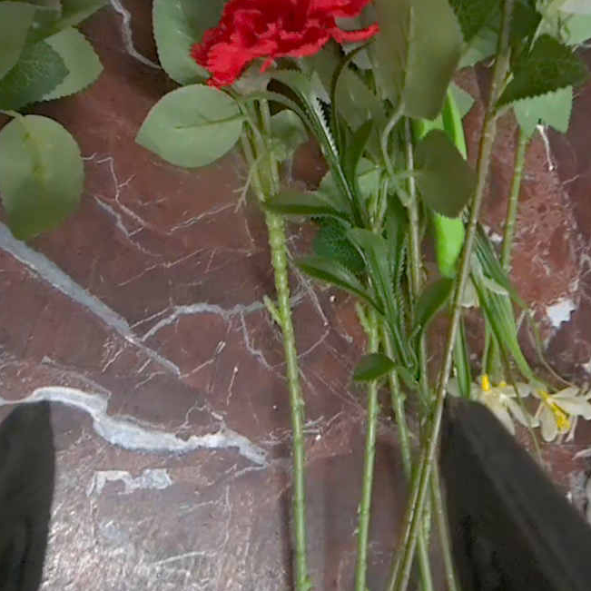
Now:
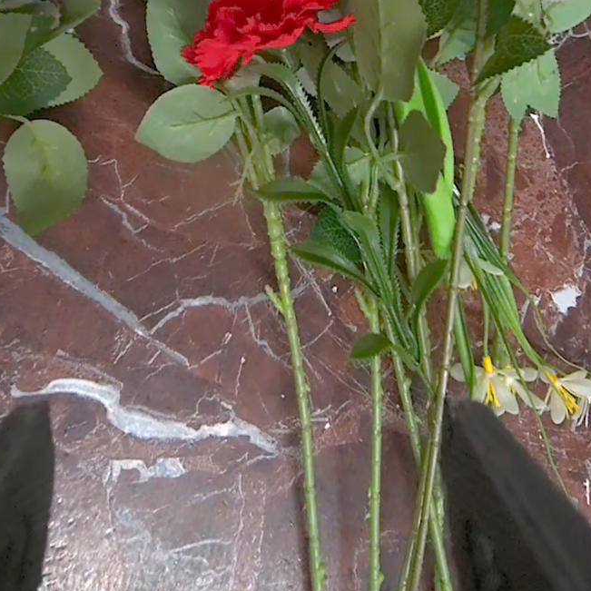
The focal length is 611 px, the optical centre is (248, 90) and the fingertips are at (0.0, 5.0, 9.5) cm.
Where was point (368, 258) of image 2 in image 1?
[373, 273]
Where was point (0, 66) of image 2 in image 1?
out of view
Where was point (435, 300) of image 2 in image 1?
[439, 318]
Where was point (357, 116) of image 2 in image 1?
[373, 129]
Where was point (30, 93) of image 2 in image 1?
[24, 86]
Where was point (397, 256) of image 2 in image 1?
[402, 272]
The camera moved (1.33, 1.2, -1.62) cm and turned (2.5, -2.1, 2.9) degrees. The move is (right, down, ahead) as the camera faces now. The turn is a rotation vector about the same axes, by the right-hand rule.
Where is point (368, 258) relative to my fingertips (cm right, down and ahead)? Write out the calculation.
Same point in image 1: (373, 273)
Lens distortion: small
Corrected for the turn = (373, 273) rotated by (-2.5, 2.1, -2.9) degrees = (408, 297)
Shift in x = 408 - 368 = 40 px
Pixels from centre = 408 - 248 = 160 px
Depth = (focal length · move right - pixels from centre · move ahead) / shift = (611 · 1.33 - 160 · (-1.62)) / 40 = (812.63 - (-259.2)) / 40 = 1071.83 / 40 = 26.8 cm
Right of the camera ≈ 5.3 cm
Down from the camera ≈ 6.9 cm
From the fingertips = (right, down, depth) - fingertips = (5.3, 6.9, 26.8) - (0.0, 5.0, 9.5) = (5.3, 1.9, 17.3) cm
Would closing now pinch that exact spot? no
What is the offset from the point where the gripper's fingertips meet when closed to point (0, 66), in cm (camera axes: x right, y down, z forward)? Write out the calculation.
Same point in image 1: out of view, so can't triangulate
Estimated depth ≈ 21.9 cm
Right of the camera = (x - centre x) · depth / focal length = (0 - 248) · 21.9 / 611 = -8.9 cm
Down from the camera = (y - centre y) · depth / focal length = (66 - 90) · 21.9 / 611 = -0.9 cm
From the fingertips = (right, down, depth) - fingertips = (-8.9, -0.9, 21.9) - (0.0, 5.0, 9.5) = (-8.9, -5.9, 12.4) cm
Would closing now pinch that exact spot? no
